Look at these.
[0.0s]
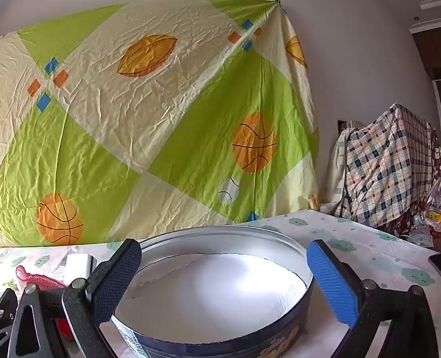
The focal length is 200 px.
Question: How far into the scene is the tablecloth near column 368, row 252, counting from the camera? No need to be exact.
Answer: ~29 cm

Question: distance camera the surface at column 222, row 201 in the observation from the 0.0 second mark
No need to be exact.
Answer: ~52 cm

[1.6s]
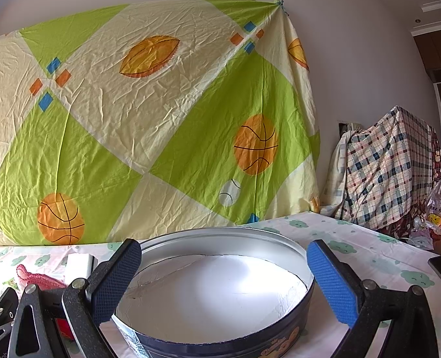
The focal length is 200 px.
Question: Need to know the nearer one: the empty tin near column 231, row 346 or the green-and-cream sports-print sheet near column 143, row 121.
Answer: the empty tin

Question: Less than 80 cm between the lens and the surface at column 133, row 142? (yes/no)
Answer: yes

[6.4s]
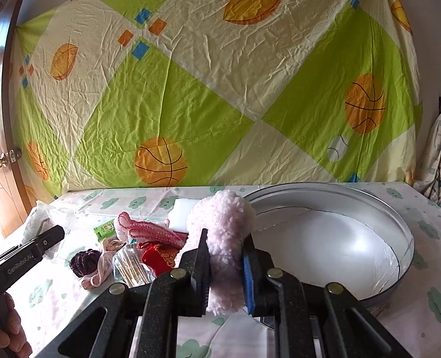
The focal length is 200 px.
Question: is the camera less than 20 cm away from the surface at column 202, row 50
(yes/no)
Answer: no

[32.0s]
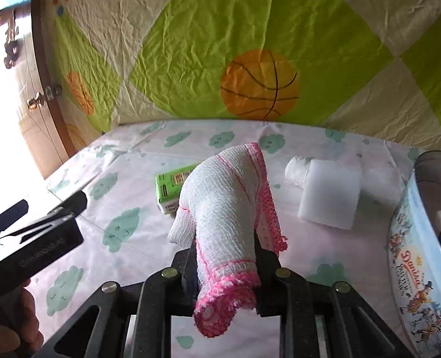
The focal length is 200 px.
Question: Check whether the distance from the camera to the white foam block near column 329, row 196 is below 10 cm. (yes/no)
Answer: no

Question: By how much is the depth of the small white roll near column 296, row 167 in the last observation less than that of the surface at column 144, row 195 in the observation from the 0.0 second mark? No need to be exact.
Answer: 24 cm

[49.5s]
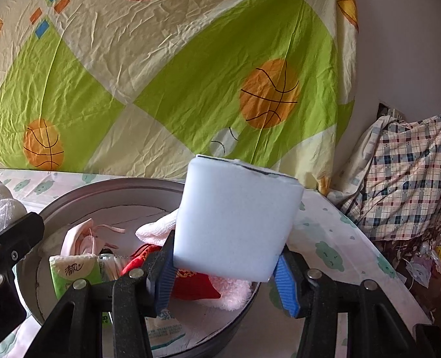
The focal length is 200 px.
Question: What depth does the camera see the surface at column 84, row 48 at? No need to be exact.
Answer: ~27 cm

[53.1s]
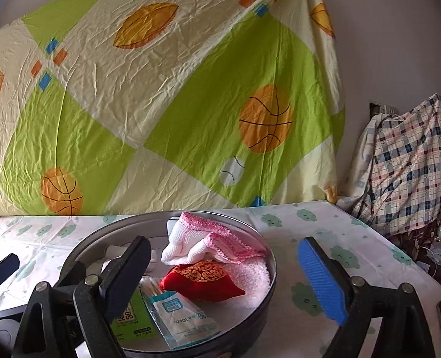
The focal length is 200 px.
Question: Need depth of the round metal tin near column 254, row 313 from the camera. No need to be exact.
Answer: ~13 cm

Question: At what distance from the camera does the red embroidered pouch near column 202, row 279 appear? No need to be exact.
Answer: ~18 cm

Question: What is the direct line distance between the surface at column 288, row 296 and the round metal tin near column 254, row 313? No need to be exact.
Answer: ~12 cm

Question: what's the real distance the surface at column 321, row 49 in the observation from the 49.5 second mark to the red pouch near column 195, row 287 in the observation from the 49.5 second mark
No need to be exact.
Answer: ~51 cm

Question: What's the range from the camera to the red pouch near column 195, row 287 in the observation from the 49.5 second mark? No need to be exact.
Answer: ~15 cm

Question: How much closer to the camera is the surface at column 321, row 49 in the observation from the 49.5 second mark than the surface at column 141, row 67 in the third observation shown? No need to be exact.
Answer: 5 cm

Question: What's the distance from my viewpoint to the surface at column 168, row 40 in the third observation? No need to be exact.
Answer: ~37 cm

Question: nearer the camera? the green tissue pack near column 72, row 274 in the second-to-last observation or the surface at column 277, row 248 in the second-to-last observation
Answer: the surface at column 277, row 248 in the second-to-last observation

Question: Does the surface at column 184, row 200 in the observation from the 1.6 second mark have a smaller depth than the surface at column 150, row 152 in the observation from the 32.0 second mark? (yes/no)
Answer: no

